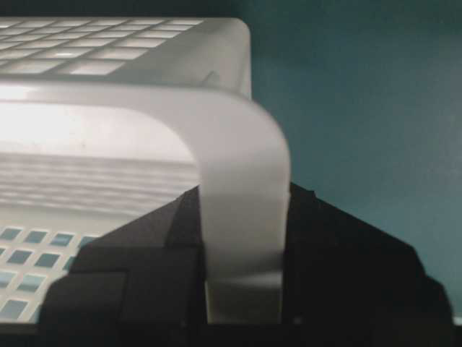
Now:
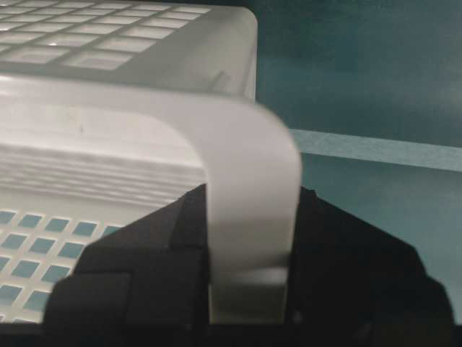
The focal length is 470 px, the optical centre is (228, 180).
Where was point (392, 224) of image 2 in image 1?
out of view
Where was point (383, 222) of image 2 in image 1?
out of view
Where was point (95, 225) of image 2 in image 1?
out of view
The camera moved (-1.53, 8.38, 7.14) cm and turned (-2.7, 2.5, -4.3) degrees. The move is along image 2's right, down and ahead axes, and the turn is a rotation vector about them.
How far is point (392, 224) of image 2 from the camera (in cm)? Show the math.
In image 1: out of view, so can't triangulate
Estimated depth ≈ 22.8 cm
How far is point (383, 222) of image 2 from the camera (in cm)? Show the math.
In image 1: out of view, so can't triangulate
Estimated depth ≈ 22.9 cm
